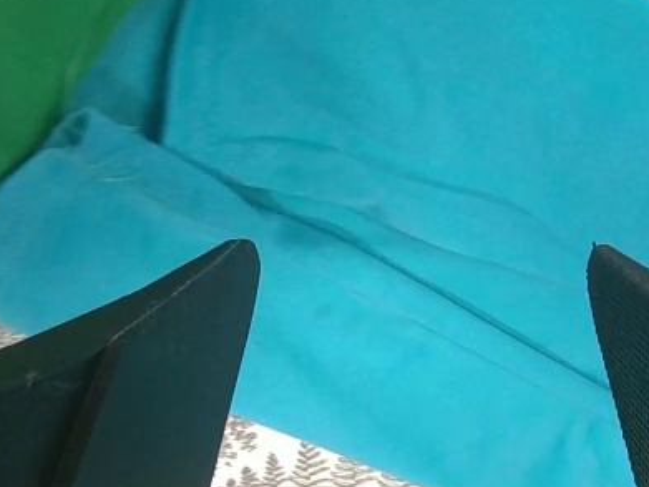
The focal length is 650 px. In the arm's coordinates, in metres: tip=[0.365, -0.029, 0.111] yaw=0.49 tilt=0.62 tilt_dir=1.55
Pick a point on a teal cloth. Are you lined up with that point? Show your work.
Teal cloth: at (424, 98)
Spot straight below the gripper: (337, 151)
Offset right in the image ≈ 0.032 m
Offset up in the image ≈ 0.016 m
Image right, in the arm's axes = (cos(yaw), sin(yaw)) = (cos(0.49), sin(0.49)) = (0.882, 0.471)
Image up, in the arm's axes = (-sin(yaw), cos(yaw)) = (-0.471, 0.882)
Move = offset right · image right + offset up · image up = 0.032 · (0.882, 0.471) + 0.016 · (-0.471, 0.882) = (0.021, 0.029) m
Goal = tip + move = (0.365, -0.029) + (0.021, 0.029) = (0.386, 0.000) m
Distance to move = √(0.021² + 0.029²) = 0.036 m
Lined up (within 0.02 m)? 0.036 ≥ 0.02, so no
